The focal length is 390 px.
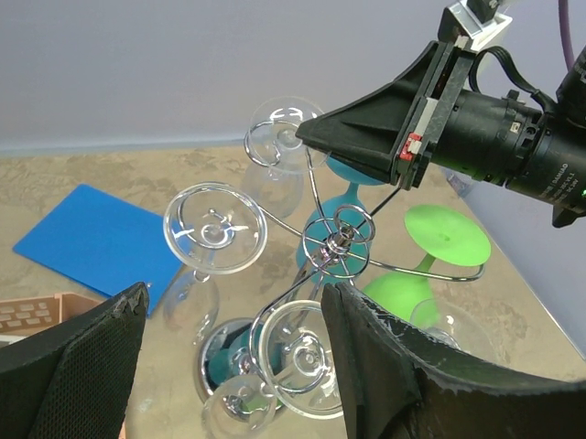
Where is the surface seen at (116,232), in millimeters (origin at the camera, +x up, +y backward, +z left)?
(-21, -603, 280)

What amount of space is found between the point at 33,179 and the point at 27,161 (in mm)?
44

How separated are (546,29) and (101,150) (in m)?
0.908

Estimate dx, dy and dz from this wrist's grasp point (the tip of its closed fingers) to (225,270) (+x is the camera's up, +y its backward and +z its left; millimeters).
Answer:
(-6, -101, 25)

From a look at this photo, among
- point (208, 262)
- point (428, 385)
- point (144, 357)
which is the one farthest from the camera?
point (144, 357)

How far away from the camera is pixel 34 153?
65.3 cm

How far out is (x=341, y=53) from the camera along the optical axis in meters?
0.791

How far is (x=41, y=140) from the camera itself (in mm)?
663

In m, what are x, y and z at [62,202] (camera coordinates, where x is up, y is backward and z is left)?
(0.027, -0.611, 0.374)

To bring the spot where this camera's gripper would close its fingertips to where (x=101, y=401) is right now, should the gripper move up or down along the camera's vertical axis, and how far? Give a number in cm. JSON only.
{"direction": "down", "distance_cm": 2.2}

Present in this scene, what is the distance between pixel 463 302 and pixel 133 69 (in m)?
0.728

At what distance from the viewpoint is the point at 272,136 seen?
314 millimetres

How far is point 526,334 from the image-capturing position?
0.771m

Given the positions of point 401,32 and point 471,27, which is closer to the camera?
point 471,27

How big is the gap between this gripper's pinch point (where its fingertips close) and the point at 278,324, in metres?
0.097

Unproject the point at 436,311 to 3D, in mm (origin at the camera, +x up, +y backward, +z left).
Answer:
(-89, -390, -138)

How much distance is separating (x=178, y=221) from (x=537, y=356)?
760 mm

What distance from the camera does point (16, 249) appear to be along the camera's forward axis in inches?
21.27

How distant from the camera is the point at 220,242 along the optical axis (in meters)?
0.264

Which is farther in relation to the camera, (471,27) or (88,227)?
(88,227)

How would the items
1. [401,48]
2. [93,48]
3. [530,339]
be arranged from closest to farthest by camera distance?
[93,48], [530,339], [401,48]

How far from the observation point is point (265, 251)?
27.11 inches

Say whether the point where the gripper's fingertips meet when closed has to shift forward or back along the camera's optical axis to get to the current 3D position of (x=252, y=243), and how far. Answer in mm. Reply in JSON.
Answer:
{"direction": "forward", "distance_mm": 117}

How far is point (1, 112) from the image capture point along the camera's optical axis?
59.5 centimetres

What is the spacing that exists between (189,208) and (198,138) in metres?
0.578

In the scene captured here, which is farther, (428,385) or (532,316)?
(532,316)

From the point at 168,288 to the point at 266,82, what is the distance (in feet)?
1.447
